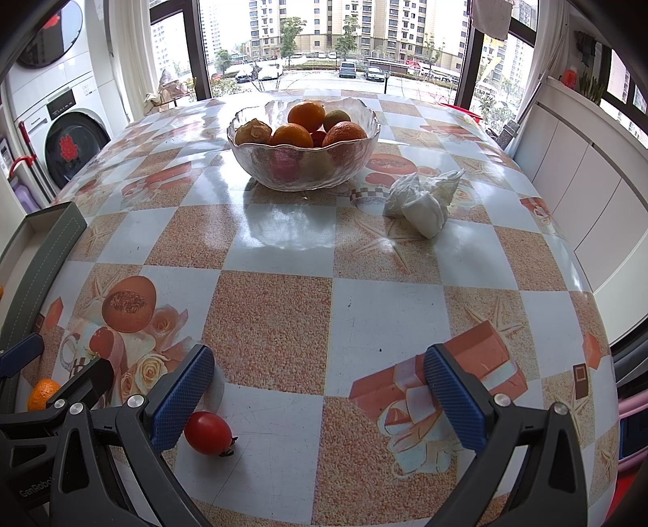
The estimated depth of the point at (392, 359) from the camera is 11 cm.
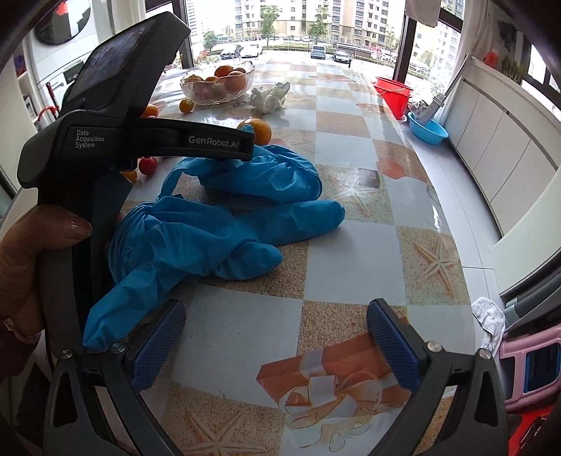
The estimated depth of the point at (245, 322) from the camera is 11 cm.
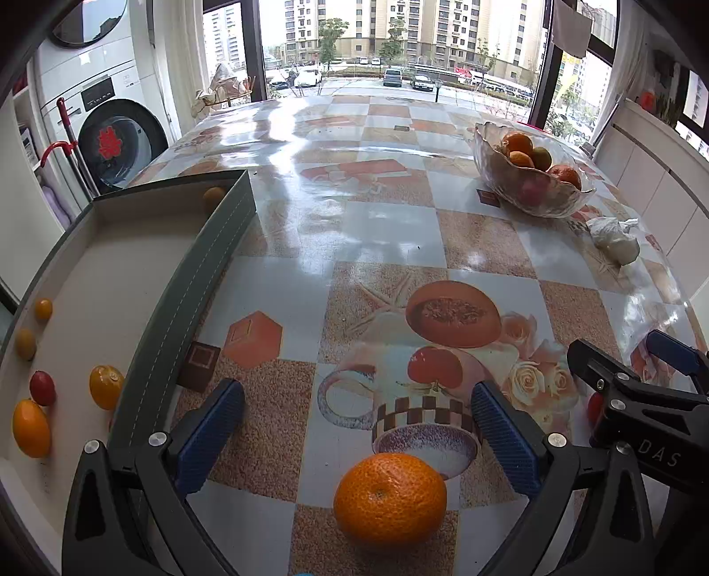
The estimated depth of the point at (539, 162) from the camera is 21 cm.
